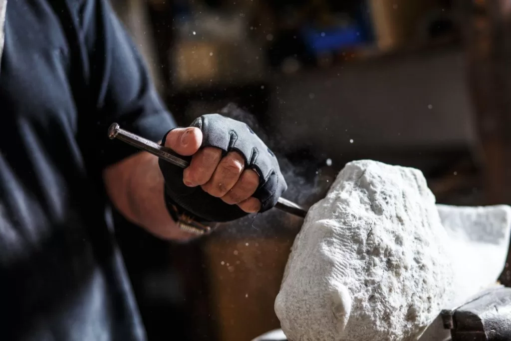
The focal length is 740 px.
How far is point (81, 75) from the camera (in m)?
0.850
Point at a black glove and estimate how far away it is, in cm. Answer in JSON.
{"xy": [227, 143], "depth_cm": 66.9}
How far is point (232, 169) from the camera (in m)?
0.673
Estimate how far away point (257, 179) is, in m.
0.684
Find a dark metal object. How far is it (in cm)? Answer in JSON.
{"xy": [183, 163], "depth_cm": 66.5}
